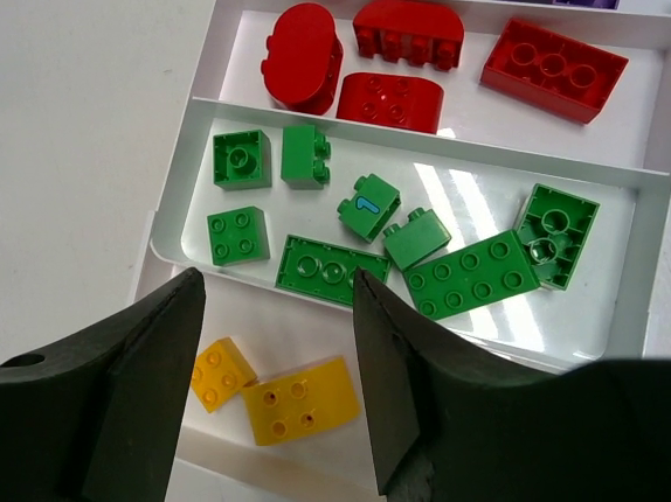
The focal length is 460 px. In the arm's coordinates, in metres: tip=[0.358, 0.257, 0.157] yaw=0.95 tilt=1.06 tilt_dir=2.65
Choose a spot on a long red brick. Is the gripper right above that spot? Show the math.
Long red brick: at (554, 68)
Where the gripper would land: (335, 290)
Error right in the image ≈ 0.125 m
Error up in the image ≈ 0.121 m
Image right, in the arm's axes = (cos(yaw), sin(yaw)) = (cos(0.95), sin(0.95)) = (0.582, 0.813)
Image up, in the arm's axes = (-sin(yaw), cos(yaw)) = (-0.813, 0.582)
Move = error right × image right + error up × image up = 0.125 × (0.582, 0.813) + 0.121 × (-0.813, 0.582) = (-0.026, 0.172) m
New position = tip + move = (0.358, 0.257) + (-0.026, 0.172) = (0.332, 0.429) m
Distance to move = √((-0.026)² + 0.172²) = 0.174 m
Lined up (within 0.02 m)? 0.174 ≥ 0.02, so no
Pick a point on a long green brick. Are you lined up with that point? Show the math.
Long green brick: at (472, 274)
Where the gripper would land: (335, 290)
Error right in the image ≈ 0.074 m
Error up in the image ≈ 0.008 m
Image right, in the arm's axes = (cos(yaw), sin(yaw)) = (cos(0.95), sin(0.95)) = (0.582, 0.813)
Image up, in the arm's axes = (-sin(yaw), cos(yaw)) = (-0.813, 0.582)
Move = error right × image right + error up × image up = 0.074 × (0.582, 0.813) + 0.008 × (-0.813, 0.582) = (0.037, 0.065) m
New position = tip + move = (0.358, 0.257) + (0.037, 0.065) = (0.395, 0.322) m
Distance to move = √(0.037² + 0.065²) = 0.075 m
Lined up (within 0.02 m)? 0.075 ≥ 0.02, so no
